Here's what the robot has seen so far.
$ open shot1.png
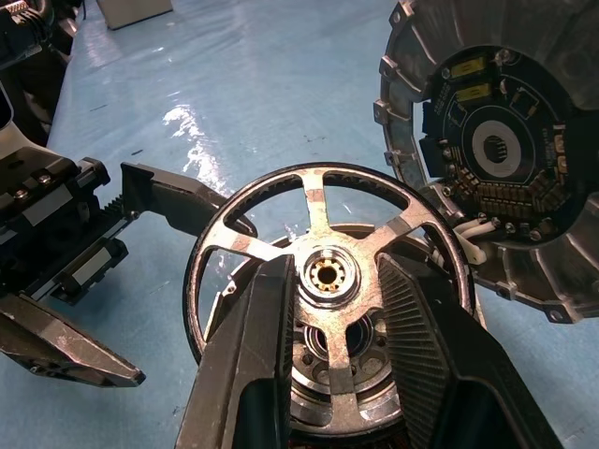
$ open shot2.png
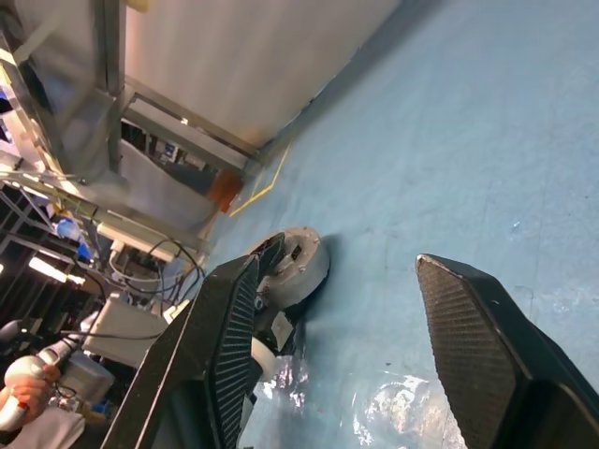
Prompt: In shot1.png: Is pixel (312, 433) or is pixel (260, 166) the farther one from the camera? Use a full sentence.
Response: Of pixel (312, 433) and pixel (260, 166), the more remote from the camera is pixel (260, 166).

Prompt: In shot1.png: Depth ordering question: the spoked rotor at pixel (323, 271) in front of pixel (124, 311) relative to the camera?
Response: Yes.

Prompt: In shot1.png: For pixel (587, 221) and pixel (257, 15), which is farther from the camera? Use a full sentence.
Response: Between pixel (587, 221) and pixel (257, 15), the greater distance from the camera belongs to pixel (257, 15).

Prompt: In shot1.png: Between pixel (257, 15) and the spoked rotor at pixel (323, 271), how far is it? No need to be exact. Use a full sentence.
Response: Taking depth into account, the spoked rotor at pixel (323, 271) and pixel (257, 15) are 50 centimeters apart.

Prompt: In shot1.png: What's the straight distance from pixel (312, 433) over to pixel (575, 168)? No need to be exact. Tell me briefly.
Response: Straight-line distance, pixel (312, 433) to pixel (575, 168): 8 centimeters.

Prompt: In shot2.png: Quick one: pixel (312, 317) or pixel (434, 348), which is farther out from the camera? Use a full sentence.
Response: Between pixel (434, 348) and pixel (312, 317), the greater distance from the camera belongs to pixel (312, 317).

